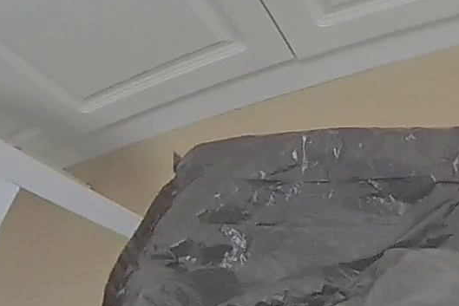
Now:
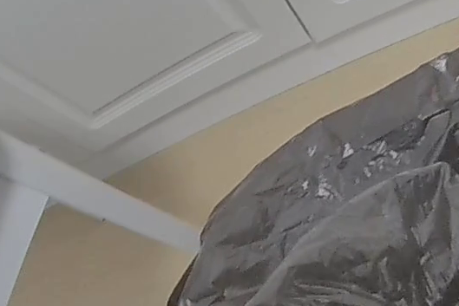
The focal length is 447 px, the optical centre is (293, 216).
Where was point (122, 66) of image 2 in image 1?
[114, 60]
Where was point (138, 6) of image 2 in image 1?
[132, 9]
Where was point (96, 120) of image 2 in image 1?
[87, 104]
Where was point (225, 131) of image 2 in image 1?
[207, 129]
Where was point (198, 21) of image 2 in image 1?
[187, 28]
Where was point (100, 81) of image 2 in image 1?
[92, 70]
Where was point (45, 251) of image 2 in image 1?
[28, 219]
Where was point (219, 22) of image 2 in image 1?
[208, 31]
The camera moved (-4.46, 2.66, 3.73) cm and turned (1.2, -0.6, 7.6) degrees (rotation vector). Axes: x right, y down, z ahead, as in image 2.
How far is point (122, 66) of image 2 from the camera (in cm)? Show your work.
Match in image 1: (114, 60)
Lens distortion: too large to triangulate
Depth by eye ≈ 55.4 cm
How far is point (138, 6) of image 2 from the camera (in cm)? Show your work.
Match in image 1: (132, 9)
Lens distortion: too large to triangulate
Depth by eye ≈ 47.2 cm
